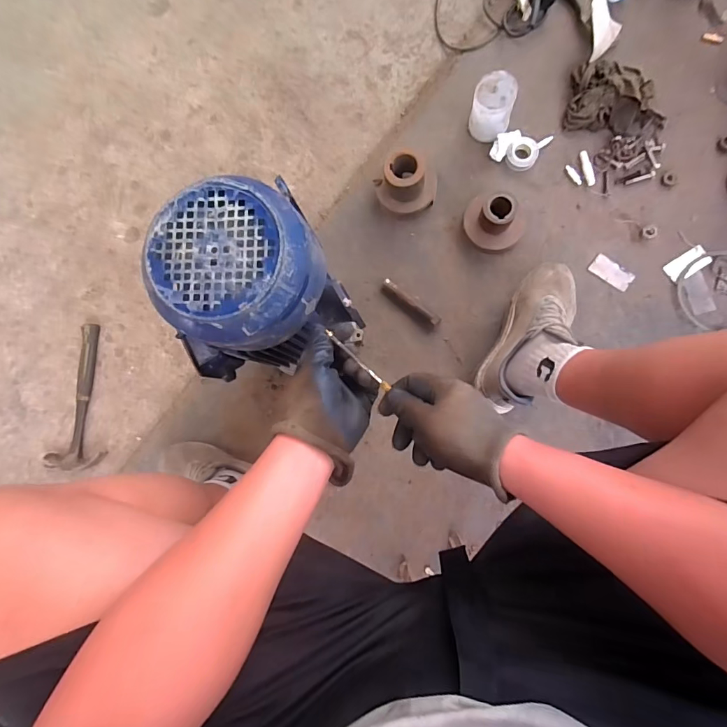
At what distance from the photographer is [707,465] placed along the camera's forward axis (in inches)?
13.29

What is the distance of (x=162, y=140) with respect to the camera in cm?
99.8

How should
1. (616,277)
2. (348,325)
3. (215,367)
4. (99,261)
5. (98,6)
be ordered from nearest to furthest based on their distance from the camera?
(348,325)
(215,367)
(616,277)
(99,261)
(98,6)

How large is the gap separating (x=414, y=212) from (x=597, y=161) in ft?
1.258

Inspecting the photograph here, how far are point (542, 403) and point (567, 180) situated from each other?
0.463 m

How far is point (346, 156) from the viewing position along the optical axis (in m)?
0.935

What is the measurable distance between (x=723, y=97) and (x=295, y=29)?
943 millimetres

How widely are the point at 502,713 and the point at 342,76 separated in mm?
1135

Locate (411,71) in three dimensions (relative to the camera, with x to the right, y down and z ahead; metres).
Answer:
(0.107, -0.655, 0.937)

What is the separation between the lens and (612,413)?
0.508 metres

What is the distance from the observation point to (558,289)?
0.764 metres

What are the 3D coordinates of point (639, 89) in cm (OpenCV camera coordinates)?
(53.1, -52.9, 80.4)

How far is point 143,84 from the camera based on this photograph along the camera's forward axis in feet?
3.359

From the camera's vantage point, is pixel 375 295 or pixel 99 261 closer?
pixel 375 295

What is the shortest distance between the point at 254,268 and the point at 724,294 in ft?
2.945

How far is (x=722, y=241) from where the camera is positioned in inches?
32.44

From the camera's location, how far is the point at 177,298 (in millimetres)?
435

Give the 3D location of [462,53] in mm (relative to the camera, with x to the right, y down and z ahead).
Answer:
(218, -683, 919)

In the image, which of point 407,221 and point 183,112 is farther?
point 183,112

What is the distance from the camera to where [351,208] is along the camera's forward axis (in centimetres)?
90.7

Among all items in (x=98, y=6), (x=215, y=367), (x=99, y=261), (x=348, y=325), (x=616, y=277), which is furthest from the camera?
(x=98, y=6)

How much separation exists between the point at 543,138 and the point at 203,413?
3.035ft

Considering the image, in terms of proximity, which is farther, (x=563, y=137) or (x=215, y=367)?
(x=563, y=137)
